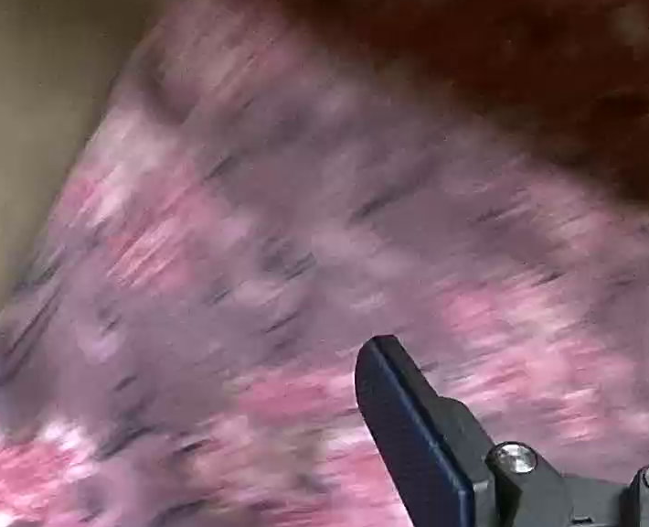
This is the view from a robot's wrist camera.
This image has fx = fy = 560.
deeper object, pixel (x=326, y=16) vs pixel (x=311, y=454): Pixel (x=326, y=16).
deeper object, pixel (x=394, y=432) vs pixel (x=316, y=104): Pixel (x=316, y=104).
deeper object, pixel (x=462, y=201) vs pixel (x=347, y=19): Pixel (x=347, y=19).
lens-to-pixel (x=579, y=457) distance: 168 mm.
pixel (x=326, y=16) → pixel (x=579, y=457) length: 280 mm.
